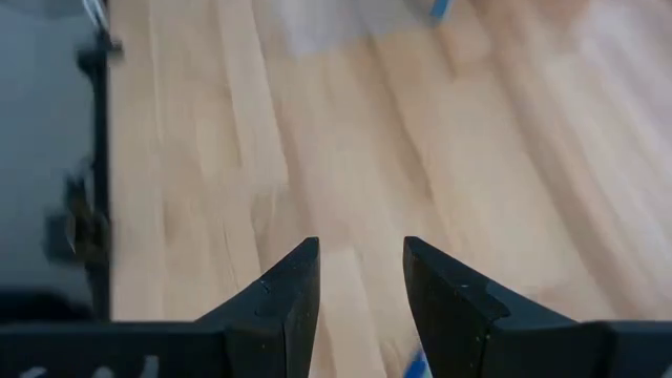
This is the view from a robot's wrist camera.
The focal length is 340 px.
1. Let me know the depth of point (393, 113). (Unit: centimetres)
around 38.7cm
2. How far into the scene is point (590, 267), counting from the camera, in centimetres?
around 31.7cm
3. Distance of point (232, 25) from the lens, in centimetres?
around 44.8cm
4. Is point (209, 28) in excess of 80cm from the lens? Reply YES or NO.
NO
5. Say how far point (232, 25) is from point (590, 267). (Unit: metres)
around 0.492m
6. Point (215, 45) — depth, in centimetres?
around 43.8cm
